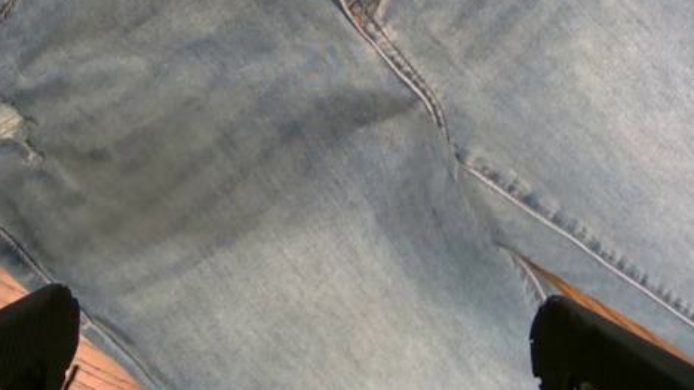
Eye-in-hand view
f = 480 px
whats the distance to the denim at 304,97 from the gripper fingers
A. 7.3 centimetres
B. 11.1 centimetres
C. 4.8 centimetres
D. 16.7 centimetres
D
